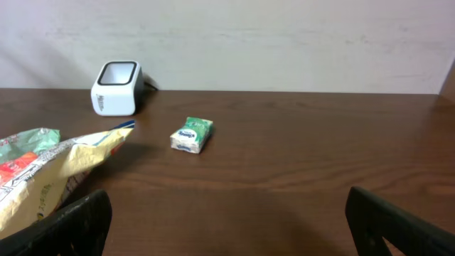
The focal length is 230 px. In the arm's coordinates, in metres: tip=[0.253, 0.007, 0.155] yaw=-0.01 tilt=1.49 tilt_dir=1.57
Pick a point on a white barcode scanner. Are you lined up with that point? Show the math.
White barcode scanner: at (117, 89)
Spot straight below the gripper: below the picture
Offset right in the picture: about -0.220 m
Offset up in the picture: about 0.369 m
Picture right, in the arm's axes = (cos(yaw), sin(yaw)) = (cos(-0.01), sin(-0.01)) = (1.000, -0.010)
Picture up, in the arm's axes = (-sin(yaw), cos(yaw)) = (0.010, 1.000)
Move = offset right * picture right + offset up * picture up = -0.220 * (1.000, -0.010) + 0.369 * (0.010, 1.000) = (-0.216, 0.371) m
Goal = tip + move = (0.253, 0.007) + (-0.216, 0.371) = (0.037, 0.378) m
Distance to move = sqrt((-0.216)^2 + 0.371^2) = 0.429 m
Lined up (within 0.02 m)? 0.429 >= 0.02, so no
